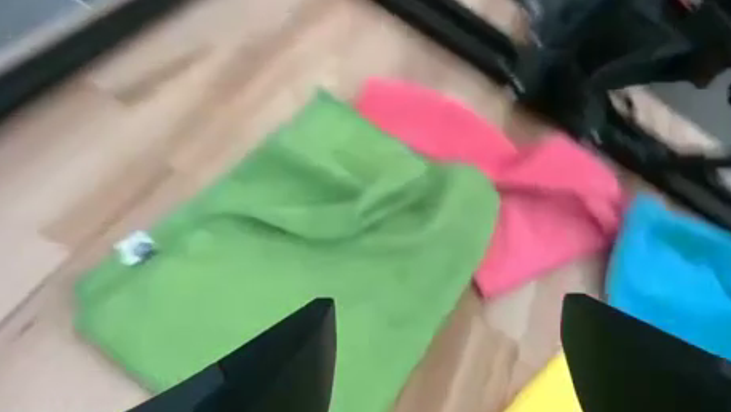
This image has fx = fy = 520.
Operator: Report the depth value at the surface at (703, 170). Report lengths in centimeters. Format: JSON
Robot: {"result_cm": 58.0}
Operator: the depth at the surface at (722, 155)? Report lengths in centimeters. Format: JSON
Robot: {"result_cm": 57.0}
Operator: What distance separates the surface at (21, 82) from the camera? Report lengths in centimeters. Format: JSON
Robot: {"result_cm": 36.9}
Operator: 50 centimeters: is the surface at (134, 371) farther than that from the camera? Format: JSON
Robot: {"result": false}
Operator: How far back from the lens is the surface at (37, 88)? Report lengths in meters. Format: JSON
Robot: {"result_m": 0.378}
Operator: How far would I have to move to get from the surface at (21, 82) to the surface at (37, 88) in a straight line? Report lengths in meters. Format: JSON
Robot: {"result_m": 0.011}
